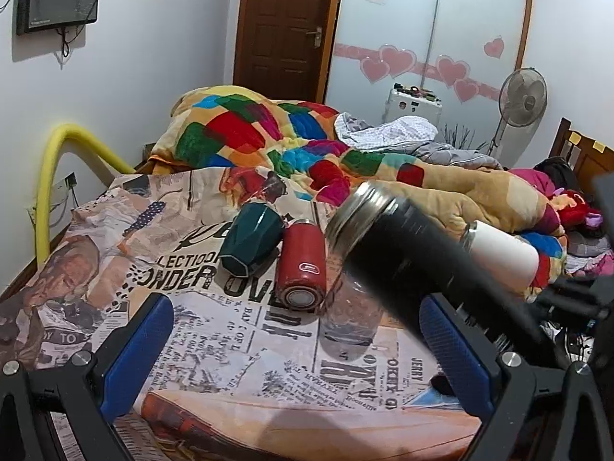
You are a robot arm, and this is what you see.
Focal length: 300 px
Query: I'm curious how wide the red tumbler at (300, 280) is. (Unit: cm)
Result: 5.7
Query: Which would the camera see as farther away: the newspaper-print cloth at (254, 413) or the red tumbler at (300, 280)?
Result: red tumbler
